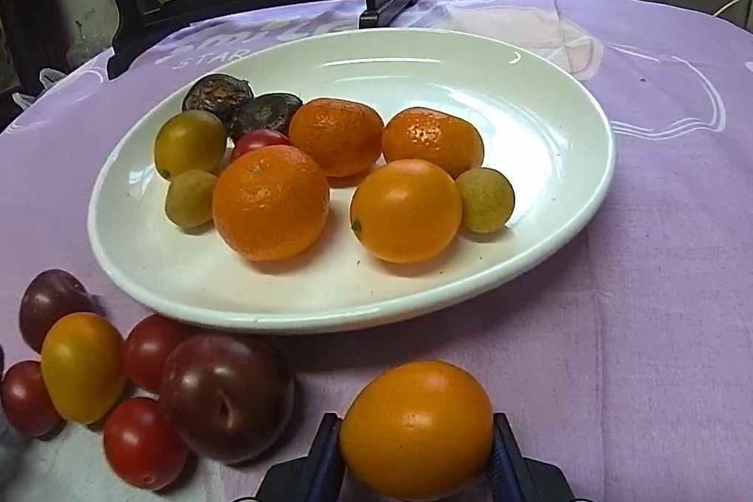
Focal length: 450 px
The straight-line distance between the yellow tomato located at (84, 380) and the white plate located at (546, 134) is 237 mm.
The real-world width of the orange tomato located at (407, 210) is close to 38 mm.
The estimated width of the orange fruit located at (415, 433) is 36 mm.
The depth at the yellow tomato located at (84, 380) is 127 mm.
Of the two, the orange tomato located at (407, 210) and the white plate located at (546, 134), the farther is the white plate.
